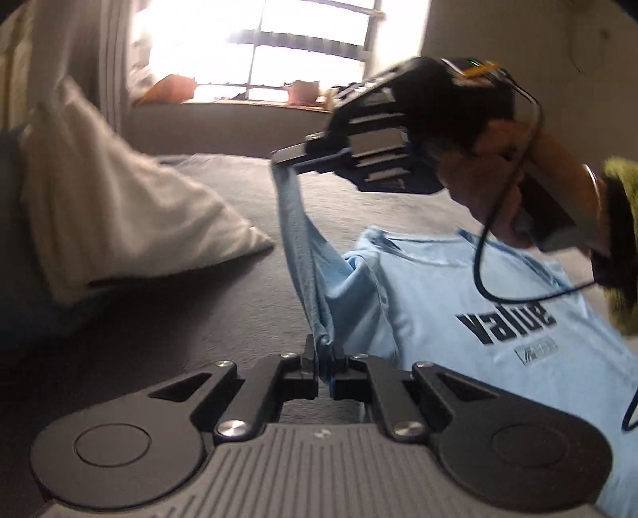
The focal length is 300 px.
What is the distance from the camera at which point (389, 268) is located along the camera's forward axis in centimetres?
33.8

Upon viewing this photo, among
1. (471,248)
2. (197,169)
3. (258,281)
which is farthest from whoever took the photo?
(197,169)

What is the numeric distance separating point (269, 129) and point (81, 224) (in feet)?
4.406

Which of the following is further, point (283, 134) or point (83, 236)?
point (283, 134)

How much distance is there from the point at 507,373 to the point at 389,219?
0.338 metres

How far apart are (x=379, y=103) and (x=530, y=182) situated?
11.8 cm

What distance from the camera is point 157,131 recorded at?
117.6 cm

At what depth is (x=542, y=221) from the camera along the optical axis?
0.150 meters

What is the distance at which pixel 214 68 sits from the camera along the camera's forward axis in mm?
1585

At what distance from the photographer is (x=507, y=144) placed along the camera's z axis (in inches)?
6.05

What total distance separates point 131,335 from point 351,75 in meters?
2.210

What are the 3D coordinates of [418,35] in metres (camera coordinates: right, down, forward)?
(0.507, -1.248, 1.134)

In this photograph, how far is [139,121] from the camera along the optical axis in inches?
44.20

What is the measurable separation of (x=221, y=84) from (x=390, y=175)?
1.978 m

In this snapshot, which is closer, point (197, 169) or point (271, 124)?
point (197, 169)

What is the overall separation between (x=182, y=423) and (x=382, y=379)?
2.17 inches

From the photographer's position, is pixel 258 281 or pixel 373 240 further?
pixel 373 240

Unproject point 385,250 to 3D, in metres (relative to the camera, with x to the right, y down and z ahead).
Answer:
(0.081, -0.026, 0.377)

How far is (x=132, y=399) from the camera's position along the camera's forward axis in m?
0.061

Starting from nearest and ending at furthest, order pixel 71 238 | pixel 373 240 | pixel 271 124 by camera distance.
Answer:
pixel 71 238
pixel 373 240
pixel 271 124

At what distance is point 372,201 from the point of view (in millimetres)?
563

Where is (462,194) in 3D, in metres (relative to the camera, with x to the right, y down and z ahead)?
(0.094, -0.051, 0.179)

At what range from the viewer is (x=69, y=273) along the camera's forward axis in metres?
0.133
